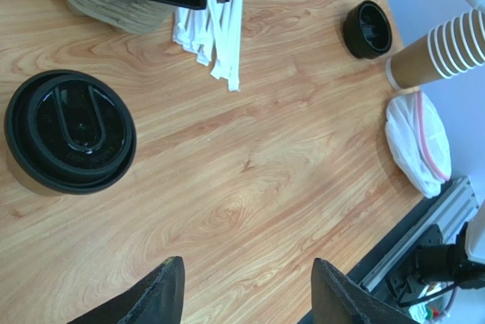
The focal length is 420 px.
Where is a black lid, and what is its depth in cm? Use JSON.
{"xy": [68, 120], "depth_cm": 28.3}
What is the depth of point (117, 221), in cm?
39.9
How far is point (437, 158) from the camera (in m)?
0.73
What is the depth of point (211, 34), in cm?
49.5
